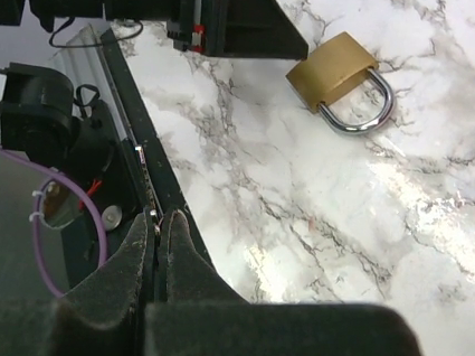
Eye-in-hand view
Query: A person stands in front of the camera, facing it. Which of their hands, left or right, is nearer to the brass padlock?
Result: Left
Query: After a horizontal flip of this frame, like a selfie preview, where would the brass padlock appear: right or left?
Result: Left
